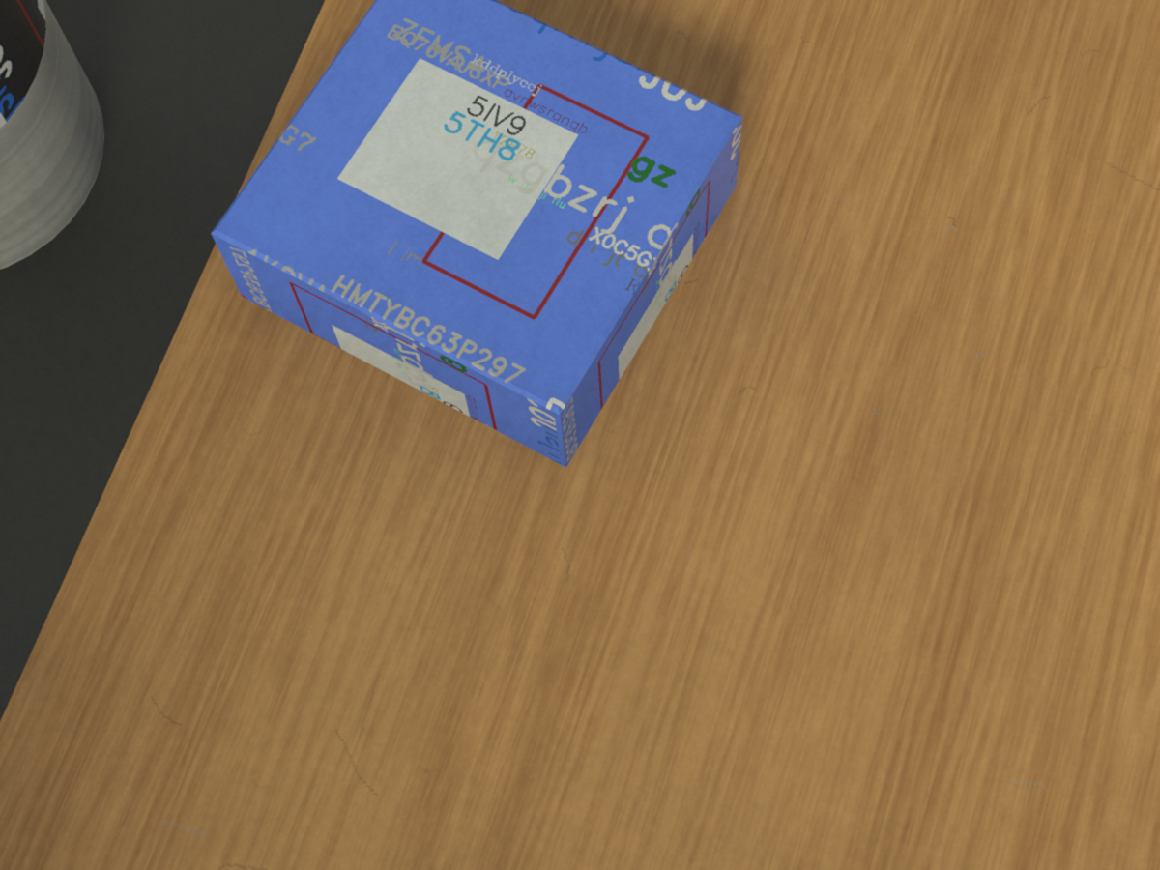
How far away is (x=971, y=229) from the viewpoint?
0.37 meters

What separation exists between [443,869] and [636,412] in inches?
3.69

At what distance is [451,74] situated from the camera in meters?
0.35

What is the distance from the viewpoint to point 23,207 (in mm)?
360

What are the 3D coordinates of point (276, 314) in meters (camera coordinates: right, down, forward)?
(-0.060, -0.024, 0.364)

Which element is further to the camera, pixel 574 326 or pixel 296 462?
pixel 296 462

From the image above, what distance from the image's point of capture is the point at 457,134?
345 mm

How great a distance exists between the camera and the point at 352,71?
35.1cm

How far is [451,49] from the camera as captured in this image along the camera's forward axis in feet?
1.15

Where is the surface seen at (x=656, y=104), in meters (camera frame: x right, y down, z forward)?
(0.014, -0.062, 0.346)

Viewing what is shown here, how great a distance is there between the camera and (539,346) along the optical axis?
329 mm

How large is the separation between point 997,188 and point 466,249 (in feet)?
0.36

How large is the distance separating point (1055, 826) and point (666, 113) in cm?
14.8

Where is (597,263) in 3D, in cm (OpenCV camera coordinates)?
(0.3, -3.1, 33.5)

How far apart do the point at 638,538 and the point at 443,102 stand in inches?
3.56

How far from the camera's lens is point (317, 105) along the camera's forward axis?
1.143 feet

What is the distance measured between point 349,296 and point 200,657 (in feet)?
0.24

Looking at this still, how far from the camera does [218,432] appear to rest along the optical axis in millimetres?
357

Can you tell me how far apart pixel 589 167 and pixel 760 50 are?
63mm
